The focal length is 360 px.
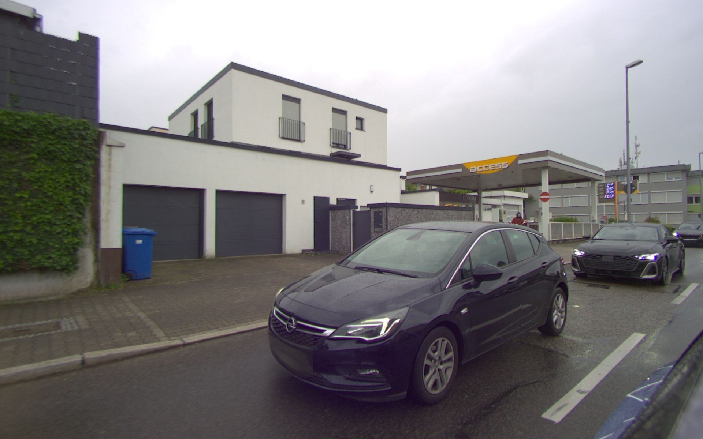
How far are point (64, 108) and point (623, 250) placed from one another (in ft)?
40.0

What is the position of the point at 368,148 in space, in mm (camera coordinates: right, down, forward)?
(1360, -4001, 22709)

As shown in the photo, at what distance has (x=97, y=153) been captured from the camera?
6928 mm

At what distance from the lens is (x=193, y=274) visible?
836 cm

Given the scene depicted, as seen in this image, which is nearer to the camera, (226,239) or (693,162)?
(226,239)

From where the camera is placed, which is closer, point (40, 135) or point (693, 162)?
point (40, 135)

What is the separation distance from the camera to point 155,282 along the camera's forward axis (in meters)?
7.40

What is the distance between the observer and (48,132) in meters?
6.23

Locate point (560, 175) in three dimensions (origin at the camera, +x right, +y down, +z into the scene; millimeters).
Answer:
(16379, -2920, 27845)

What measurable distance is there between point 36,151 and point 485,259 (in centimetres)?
726

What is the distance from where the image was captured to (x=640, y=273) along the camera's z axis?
820 centimetres

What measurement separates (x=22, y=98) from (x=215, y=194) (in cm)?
535

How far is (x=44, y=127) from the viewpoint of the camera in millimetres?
6194

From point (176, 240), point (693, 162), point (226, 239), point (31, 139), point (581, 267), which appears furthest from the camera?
point (693, 162)

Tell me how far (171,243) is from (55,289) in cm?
432

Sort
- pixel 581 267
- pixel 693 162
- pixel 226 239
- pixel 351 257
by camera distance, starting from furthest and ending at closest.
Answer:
pixel 693 162 → pixel 226 239 → pixel 581 267 → pixel 351 257

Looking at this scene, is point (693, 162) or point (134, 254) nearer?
point (134, 254)

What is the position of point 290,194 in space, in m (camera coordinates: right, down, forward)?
(-2.03, -0.72, 13.24)

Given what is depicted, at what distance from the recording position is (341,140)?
70.3ft

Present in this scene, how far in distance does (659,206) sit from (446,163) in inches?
2018

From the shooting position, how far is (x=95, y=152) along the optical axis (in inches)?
272

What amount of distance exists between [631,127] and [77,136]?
26183 mm

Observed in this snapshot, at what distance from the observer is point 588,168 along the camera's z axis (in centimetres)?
2494
